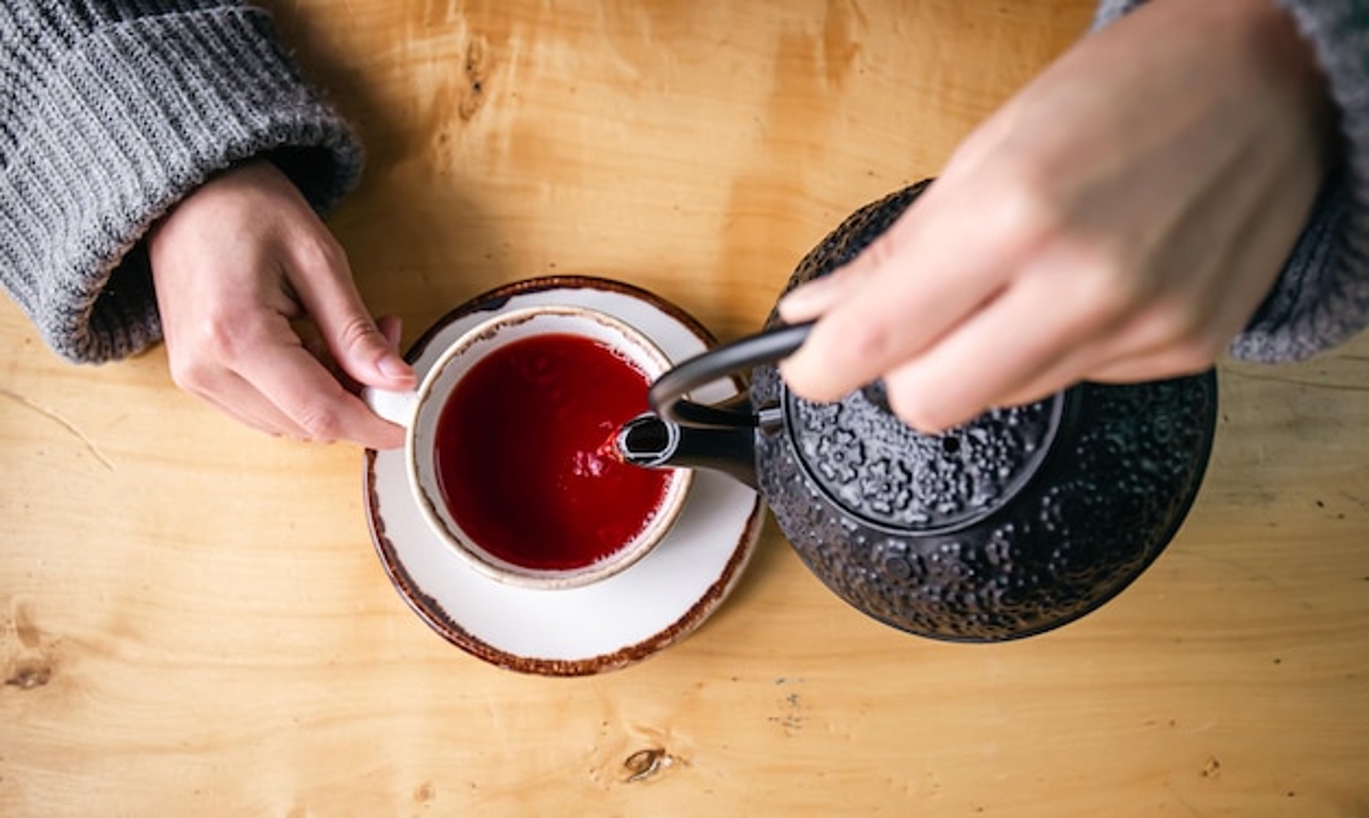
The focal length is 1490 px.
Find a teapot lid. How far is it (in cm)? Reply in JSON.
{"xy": [919, 460], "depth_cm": 46.2}
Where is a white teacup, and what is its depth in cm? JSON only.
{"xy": [539, 447], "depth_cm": 59.9}
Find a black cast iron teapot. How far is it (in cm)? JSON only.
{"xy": [945, 491], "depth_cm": 46.1}
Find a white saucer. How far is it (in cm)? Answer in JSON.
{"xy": [589, 609], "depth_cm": 60.2}
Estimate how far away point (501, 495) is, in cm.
59.5
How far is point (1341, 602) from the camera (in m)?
0.605
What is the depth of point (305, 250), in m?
0.605
